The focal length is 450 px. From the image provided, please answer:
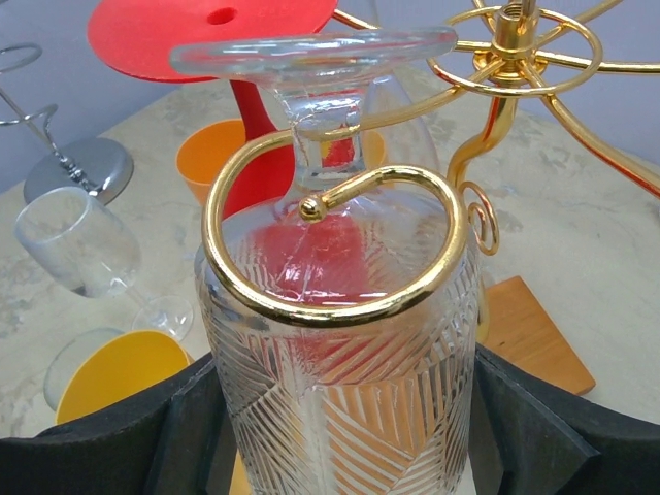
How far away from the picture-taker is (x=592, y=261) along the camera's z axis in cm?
44.8

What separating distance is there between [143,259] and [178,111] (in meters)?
0.293

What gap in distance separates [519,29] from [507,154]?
17.86 inches

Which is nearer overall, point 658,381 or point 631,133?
point 658,381

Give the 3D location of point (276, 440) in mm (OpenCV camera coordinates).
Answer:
(-11, 42, 98)

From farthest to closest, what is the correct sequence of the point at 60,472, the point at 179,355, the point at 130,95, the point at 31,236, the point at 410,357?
1. the point at 130,95
2. the point at 31,236
3. the point at 179,355
4. the point at 410,357
5. the point at 60,472

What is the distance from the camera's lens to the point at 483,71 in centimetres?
14.8

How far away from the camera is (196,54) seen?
0.267ft

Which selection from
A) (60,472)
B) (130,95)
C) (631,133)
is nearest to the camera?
(60,472)

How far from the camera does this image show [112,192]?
2.071ft

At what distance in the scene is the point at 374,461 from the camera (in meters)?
0.097

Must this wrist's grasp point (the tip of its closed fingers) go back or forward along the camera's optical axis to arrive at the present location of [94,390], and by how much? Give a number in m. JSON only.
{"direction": "forward", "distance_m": 0.140}

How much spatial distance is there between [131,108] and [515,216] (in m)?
0.631

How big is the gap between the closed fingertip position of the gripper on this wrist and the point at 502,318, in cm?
30.6

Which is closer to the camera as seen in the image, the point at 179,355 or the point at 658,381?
the point at 179,355

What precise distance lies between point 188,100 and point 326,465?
0.747 metres

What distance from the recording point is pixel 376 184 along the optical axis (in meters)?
0.095

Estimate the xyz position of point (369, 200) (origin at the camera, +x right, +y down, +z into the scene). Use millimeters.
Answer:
(9, -10, 96)

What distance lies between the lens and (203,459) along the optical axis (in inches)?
3.61

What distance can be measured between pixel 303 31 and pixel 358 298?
0.080m

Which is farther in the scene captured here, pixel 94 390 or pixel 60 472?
pixel 94 390

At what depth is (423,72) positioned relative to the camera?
690 millimetres

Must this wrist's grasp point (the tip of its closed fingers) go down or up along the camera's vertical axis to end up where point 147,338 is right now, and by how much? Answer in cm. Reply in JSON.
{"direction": "down", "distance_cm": 3.0}

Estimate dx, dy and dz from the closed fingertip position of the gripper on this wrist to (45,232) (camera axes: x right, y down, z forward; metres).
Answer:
(-0.227, -0.040, 0.211)

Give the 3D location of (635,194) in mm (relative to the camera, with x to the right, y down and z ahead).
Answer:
(351, -61, 489)

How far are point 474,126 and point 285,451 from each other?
0.584 meters

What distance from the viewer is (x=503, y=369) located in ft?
0.324
